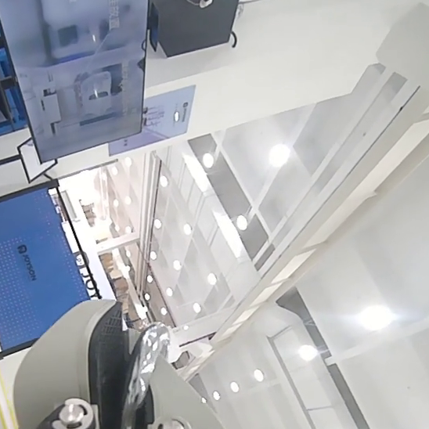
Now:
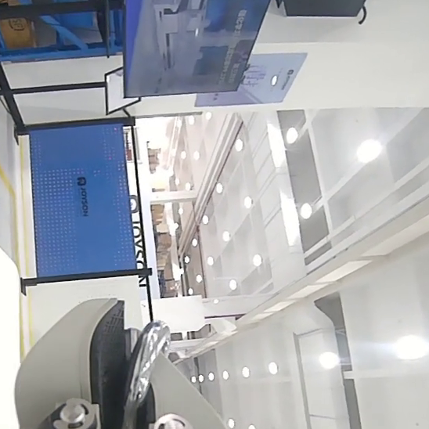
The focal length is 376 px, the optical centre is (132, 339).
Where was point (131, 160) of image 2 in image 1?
[64, 219]
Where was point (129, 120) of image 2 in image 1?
[52, 183]
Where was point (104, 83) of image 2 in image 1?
[19, 155]
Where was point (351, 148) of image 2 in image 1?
[264, 157]
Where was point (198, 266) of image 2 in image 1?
[159, 300]
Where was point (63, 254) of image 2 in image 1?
[22, 322]
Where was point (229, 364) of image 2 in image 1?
[217, 384]
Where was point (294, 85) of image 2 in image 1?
[193, 115]
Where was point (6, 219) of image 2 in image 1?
out of view
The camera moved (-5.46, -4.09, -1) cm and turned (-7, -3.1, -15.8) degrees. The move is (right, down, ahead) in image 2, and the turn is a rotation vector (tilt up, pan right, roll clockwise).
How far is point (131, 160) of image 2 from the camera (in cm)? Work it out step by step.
Match in image 1: (64, 219)
Lens distortion: small
Corrected for the turn = (64, 219) rotated by (7, 3.1, 15.8) degrees = (125, 155)
Disparity in x = 125 - 131 = -6 px, too small to triangulate
Depth by eye: about 367.2 cm
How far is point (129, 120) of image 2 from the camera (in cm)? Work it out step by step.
Match in image 1: (52, 183)
Lens distortion: small
Corrected for the turn = (52, 183) rotated by (7, 3.1, 15.8) degrees = (123, 113)
Disparity in y = 113 - 120 = -7 px, too small to triangulate
Depth by eye: about 368.0 cm
